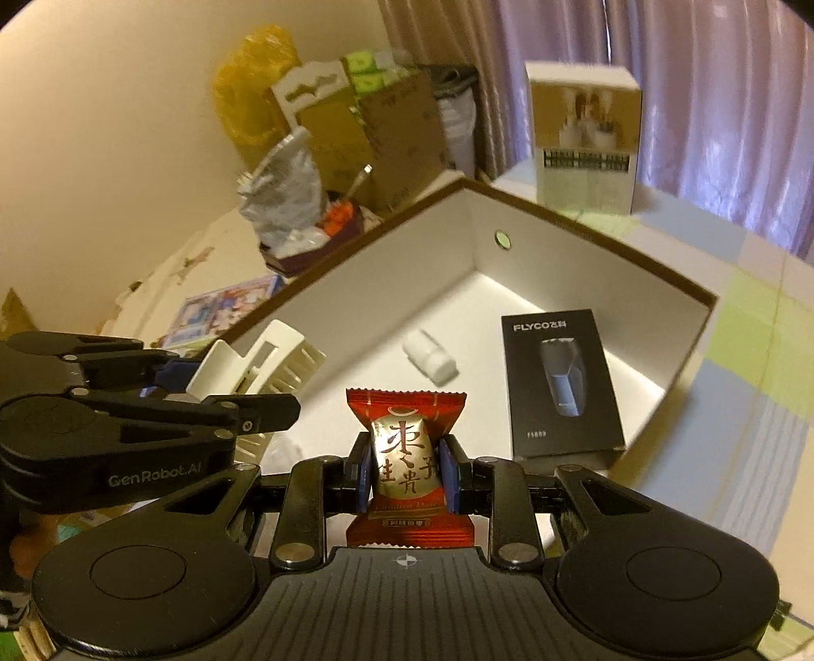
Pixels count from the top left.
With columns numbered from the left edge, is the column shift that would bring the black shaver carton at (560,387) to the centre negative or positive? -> Negative
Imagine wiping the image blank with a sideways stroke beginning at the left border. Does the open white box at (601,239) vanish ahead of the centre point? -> No
